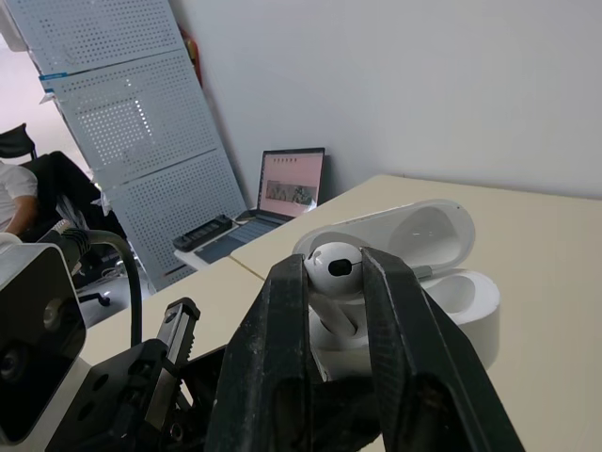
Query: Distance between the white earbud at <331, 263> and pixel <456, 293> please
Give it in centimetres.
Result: 4.2
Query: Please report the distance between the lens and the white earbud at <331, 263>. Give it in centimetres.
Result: 9.5
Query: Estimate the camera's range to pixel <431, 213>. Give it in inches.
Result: 4.6
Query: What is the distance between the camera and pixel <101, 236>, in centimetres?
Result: 15.0
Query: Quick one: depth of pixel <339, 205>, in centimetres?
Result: 77.7
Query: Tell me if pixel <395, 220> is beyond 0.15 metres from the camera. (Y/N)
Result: N
